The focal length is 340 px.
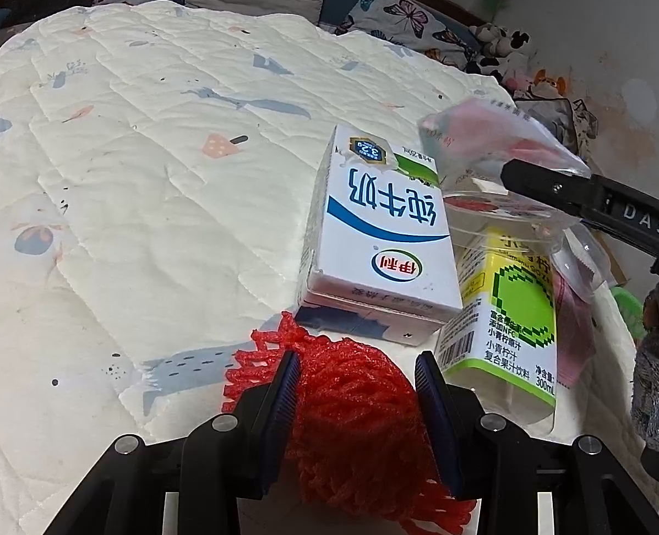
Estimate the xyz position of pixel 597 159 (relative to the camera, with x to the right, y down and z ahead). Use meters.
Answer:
(1.005, -0.424, 0.941)

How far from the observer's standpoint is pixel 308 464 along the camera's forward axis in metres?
0.102

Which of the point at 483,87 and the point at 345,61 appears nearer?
the point at 345,61

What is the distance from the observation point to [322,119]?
0.260 metres

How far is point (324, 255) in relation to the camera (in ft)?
0.404

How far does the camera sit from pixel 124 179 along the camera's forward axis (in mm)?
164

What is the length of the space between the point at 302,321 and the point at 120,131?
7.05 inches

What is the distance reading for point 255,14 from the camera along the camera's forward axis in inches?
41.78

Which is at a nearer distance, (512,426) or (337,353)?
(512,426)

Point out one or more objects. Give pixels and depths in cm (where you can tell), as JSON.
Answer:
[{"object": "milk carton", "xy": [384, 242], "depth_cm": 13.7}, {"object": "red foam net", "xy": [357, 424]}, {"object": "quilted bed", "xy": [136, 176], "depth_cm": 16.8}]

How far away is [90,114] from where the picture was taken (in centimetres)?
18.6

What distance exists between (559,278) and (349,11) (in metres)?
1.512

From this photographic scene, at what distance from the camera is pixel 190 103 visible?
0.222m

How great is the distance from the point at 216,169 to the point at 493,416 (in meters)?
0.187

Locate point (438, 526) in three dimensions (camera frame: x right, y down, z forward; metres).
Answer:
(0.039, 0.098, 0.095)

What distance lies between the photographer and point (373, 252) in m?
0.131

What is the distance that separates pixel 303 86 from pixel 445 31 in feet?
4.680

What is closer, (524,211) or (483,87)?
(524,211)
